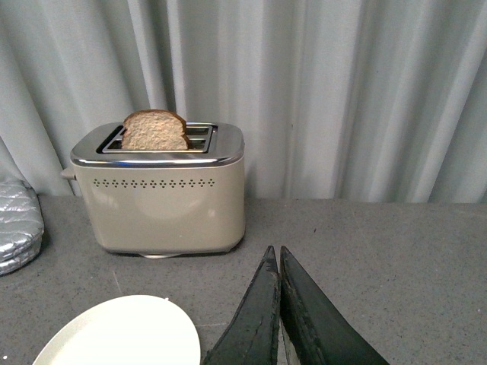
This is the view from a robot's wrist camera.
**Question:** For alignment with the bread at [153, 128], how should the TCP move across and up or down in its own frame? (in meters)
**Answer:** left by 0.142 meters; down by 0.080 meters

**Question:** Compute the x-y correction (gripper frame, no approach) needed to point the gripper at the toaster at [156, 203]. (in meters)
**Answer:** left by 0.135 meters; down by 0.171 meters

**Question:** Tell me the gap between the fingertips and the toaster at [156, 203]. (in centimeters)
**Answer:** about 36.2 centimeters

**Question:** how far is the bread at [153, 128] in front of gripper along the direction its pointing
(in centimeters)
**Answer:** about 35.0 centimeters

